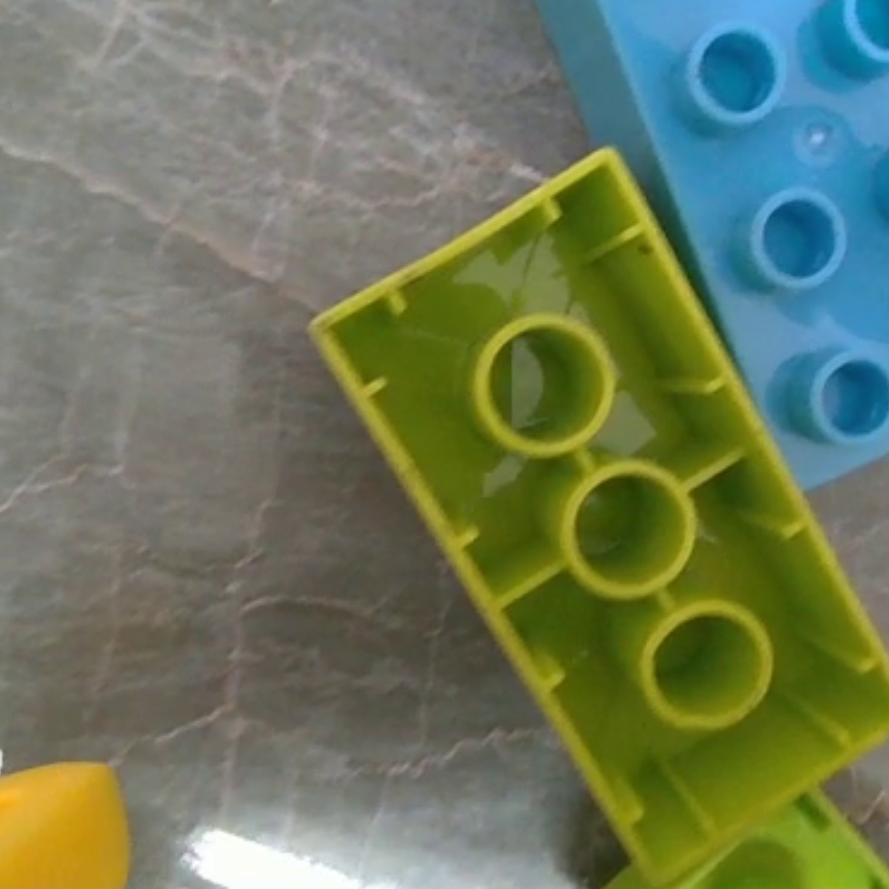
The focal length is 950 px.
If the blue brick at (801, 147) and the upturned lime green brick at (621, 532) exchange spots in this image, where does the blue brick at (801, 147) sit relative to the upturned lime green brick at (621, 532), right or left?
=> left
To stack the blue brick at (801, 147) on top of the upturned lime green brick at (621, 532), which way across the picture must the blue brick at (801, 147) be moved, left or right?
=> left
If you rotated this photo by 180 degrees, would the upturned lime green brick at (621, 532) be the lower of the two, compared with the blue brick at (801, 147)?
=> no
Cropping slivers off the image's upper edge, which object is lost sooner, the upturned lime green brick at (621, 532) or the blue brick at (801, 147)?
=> the blue brick
